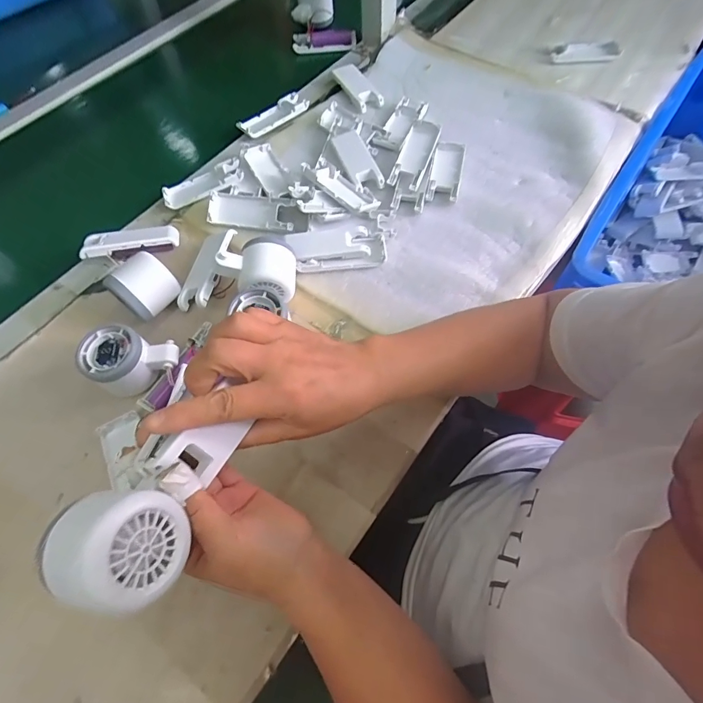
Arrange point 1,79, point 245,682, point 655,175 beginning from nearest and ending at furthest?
1. point 245,682
2. point 655,175
3. point 1,79

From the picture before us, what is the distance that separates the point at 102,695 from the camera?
310mm

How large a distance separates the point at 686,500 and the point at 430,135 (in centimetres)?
49.4

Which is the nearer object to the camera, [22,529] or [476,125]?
[22,529]

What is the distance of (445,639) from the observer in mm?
364

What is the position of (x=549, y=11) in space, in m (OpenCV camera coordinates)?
(0.349, -0.599, 0.741)

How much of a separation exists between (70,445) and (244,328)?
27.4cm

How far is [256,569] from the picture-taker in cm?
25.5

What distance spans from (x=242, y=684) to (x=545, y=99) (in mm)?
767

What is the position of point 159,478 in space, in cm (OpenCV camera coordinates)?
(-10.9, 7.2, 23.9)

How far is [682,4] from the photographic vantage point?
724mm

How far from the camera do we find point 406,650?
299 mm

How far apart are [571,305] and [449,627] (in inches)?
11.57

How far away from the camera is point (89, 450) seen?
15.78 inches

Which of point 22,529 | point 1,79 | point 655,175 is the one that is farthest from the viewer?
point 1,79

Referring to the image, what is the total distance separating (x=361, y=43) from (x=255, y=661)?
83.1 cm

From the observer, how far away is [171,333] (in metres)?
0.454

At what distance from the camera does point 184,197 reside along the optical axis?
0.531 meters

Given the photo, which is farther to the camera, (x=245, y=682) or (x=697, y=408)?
(x=245, y=682)

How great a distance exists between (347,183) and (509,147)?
236 millimetres

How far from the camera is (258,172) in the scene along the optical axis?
1.777 feet

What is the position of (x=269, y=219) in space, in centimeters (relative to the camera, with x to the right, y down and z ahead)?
(-9.8, -15.8, 50.4)
